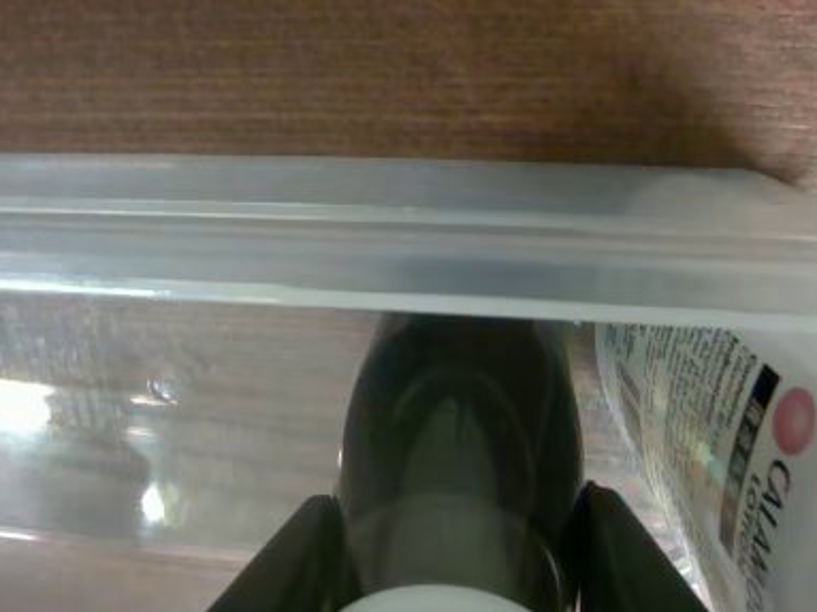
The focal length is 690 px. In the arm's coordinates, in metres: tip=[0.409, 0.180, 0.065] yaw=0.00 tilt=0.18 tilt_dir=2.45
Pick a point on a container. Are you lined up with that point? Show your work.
Container: at (65, 327)
Spot straight below the gripper: (477, 330)
Gap right in the image ~ -0.109 m
Gap up in the image ~ -0.006 m
Image right, in the arm's axes = (cos(yaw), sin(yaw)) = (cos(0.00), sin(0.00)) = (1.000, 0.000)
Image up, in the arm's axes = (-sin(yaw), cos(yaw)) = (0.000, 1.000)
Move = gap right * image right + gap up * image up = -0.109 * (1.000, 0.000) + (-0.006) * (0.000, 1.000) = (-0.109, -0.006) m
New position = tip + move = (0.409, 0.180) + (-0.109, -0.006) = (0.300, 0.174) m
Length of the move = sqrt((-0.109)**2 + (-0.006)**2) = 0.109 m
Lined up (within 0.02 m)? 0.109 >= 0.02, so no
